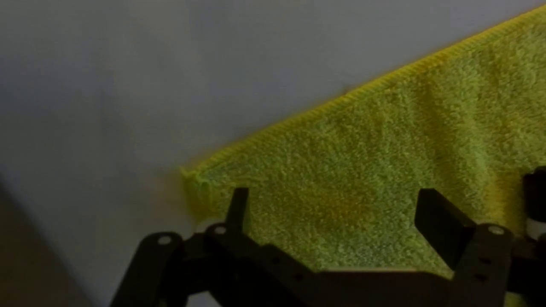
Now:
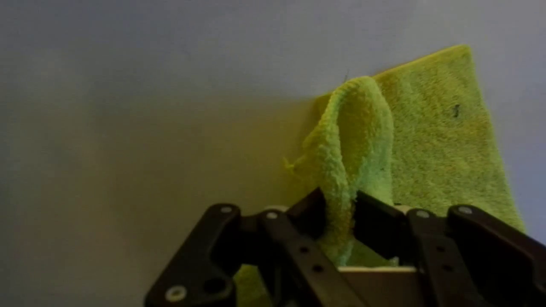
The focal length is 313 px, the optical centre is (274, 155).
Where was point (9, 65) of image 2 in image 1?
out of view
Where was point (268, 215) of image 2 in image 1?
on the gripper
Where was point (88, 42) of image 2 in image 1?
out of view
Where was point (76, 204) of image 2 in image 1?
[178, 118]
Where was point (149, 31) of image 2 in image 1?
out of view
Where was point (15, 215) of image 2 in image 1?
[126, 126]
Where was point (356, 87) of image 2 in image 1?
moved
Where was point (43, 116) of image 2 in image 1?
[140, 23]
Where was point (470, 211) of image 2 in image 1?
moved
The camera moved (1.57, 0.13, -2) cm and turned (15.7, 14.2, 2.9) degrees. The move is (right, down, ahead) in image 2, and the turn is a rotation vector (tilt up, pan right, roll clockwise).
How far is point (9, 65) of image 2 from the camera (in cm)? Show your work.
Match in image 1: out of view, so can't triangulate
Estimated depth ~ 16.1 cm
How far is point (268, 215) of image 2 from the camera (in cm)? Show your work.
Match in image 1: it moves with the camera, so can't triangulate
Estimated depth ~ 12.2 cm
